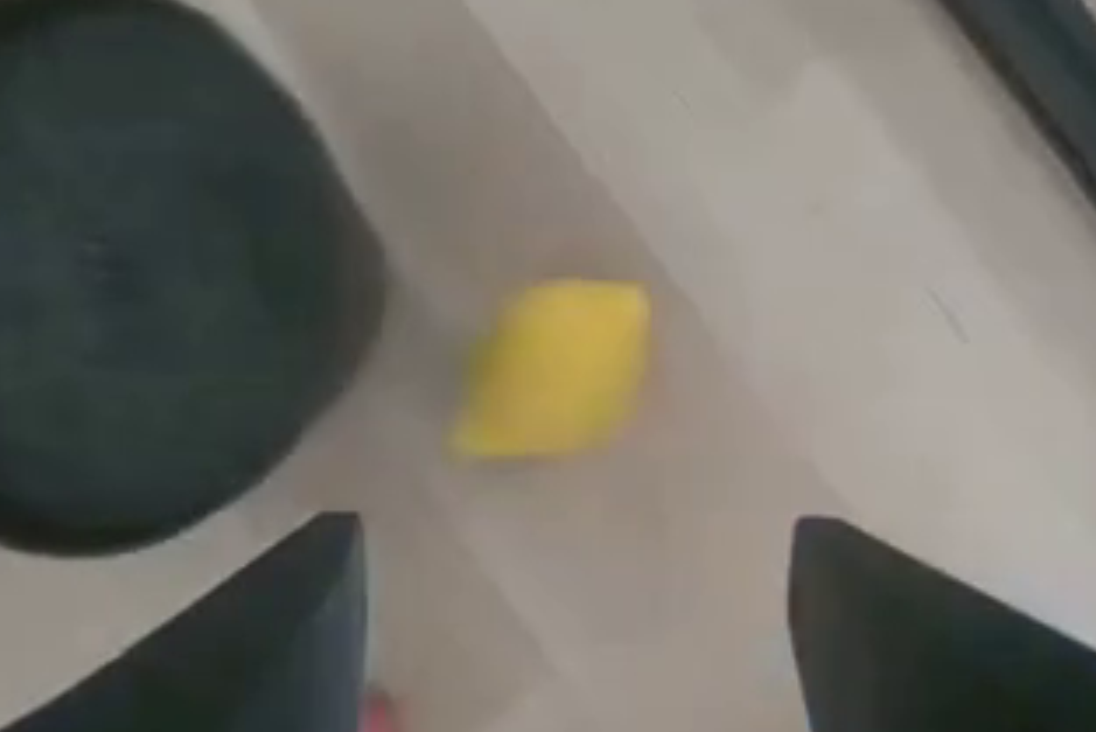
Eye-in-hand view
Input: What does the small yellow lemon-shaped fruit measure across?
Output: 1.9 inches
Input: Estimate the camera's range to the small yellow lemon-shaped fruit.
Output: 11.7 inches
